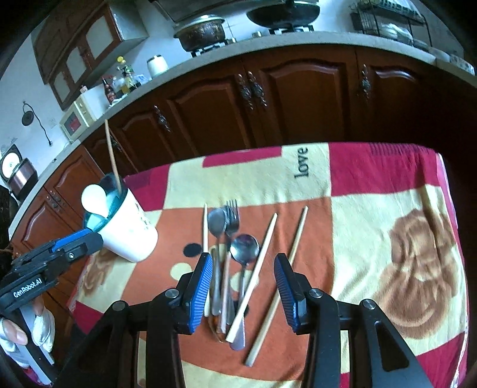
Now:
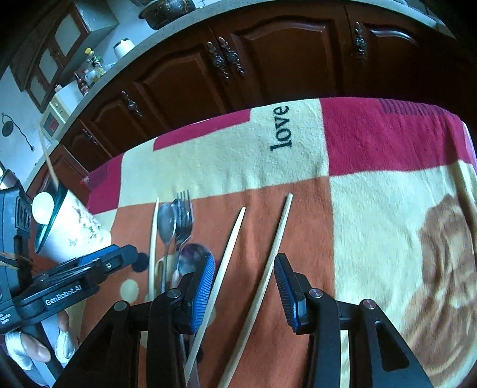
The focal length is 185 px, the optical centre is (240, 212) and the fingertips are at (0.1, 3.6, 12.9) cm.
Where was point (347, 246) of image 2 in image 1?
[341, 238]
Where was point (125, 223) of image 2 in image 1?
[172, 221]
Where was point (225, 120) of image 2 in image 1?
[263, 153]
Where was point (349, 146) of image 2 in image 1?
[345, 177]
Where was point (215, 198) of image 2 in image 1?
[255, 207]
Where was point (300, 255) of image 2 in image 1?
[313, 243]
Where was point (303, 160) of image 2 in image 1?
[315, 185]
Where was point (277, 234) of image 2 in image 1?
[298, 231]
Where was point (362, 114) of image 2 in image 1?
[355, 156]
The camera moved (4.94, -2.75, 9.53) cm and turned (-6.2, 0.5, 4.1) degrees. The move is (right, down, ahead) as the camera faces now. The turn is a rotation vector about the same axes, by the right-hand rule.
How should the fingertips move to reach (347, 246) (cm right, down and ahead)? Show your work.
In image 1: (341, 238)
Lens distortion: noticeable, but triangulation still works here
Corrected for the turn = (341, 238) rotated by (6.2, -0.5, -4.1) degrees = (339, 211)
Shift in y = 211 − 246 = -35 px
Pixels from centre = 211 − 212 = -1 px
Depth = (focal length × move down − pixels from centre × move ahead) ÷ shift = (185 × (-2.75) − (-1) × 9.53) ÷ (-35) = (-508.75 − (-9.53)) ÷ (-35) = -499.22 ÷ (-35) = 14.3 cm
Right of the camera ≈ 9.6 cm
Down from the camera ≈ 3.0 cm
From the fingertips = (right, down, depth) − fingertips = (9.6, 3.0, 14.3) − (0.1, 3.6, 12.9) = (9.5, -0.6, 1.4) cm
Between the fingers? no
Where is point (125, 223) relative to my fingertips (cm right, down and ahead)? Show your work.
In image 1: (172, 221)
Lens distortion: too large to triangulate
Depth ≈ 25.8 cm
Right of the camera ≈ -18.6 cm
Down from the camera ≈ 1.8 cm
From the fingertips = (right, down, depth) − fingertips = (-18.6, 1.8, 25.8) − (0.1, 3.6, 12.9) = (-18.7, -1.8, 12.9) cm
Between the fingers? no
